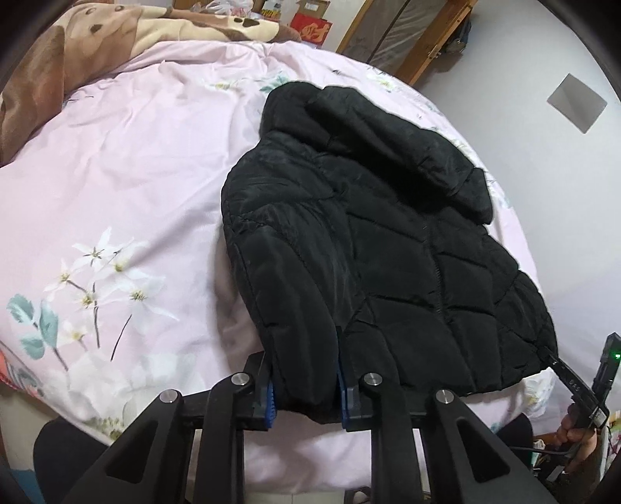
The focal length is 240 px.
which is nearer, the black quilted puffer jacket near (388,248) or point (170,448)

point (170,448)

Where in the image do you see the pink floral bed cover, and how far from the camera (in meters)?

(128,186), 0.202 m

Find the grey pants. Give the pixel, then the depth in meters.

I can't spot any grey pants.

